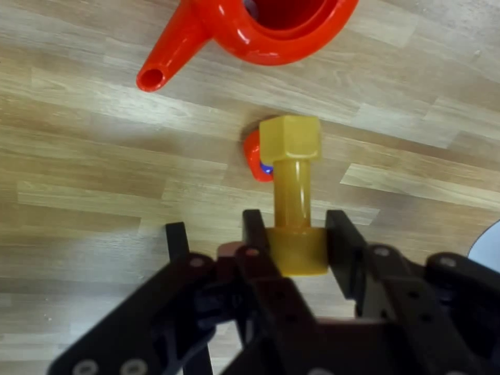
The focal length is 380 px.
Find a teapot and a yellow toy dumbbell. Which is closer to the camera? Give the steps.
Teapot: pixel (253, 44), depth ≈ 21.1 cm
Yellow toy dumbbell: pixel (292, 193), depth ≈ 16.1 cm
Compare the depths: 16.1 < 21.1
Closer: yellow toy dumbbell
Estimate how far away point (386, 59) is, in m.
0.320
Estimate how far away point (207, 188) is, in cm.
37.4
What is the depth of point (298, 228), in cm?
16.0
